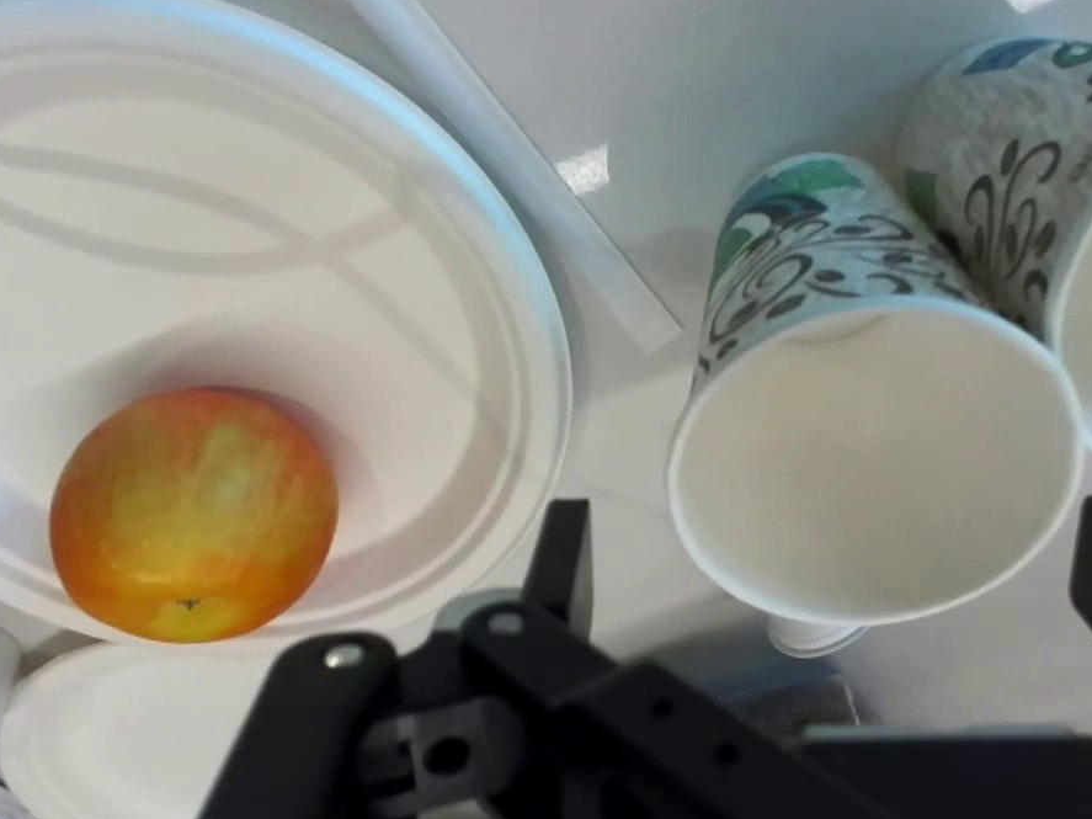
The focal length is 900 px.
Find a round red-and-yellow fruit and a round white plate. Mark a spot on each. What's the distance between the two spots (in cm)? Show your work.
Round red-and-yellow fruit: pixel (192, 514), depth ~ 24.9 cm
Round white plate: pixel (392, 249), depth ~ 26.7 cm
Gap across the image ~ 9.1 cm
Depth gap = 26.7 - 24.9 = 1.8 cm
Distance = sqrt(gap across the image**2 + depth gap**2) = sqrt(9.1**2 + 1.8**2) = 9.3 cm
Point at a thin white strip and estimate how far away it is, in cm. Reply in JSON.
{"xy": [505, 149], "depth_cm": 25.6}
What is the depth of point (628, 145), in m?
0.26
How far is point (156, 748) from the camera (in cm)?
37.1
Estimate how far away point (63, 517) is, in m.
0.25
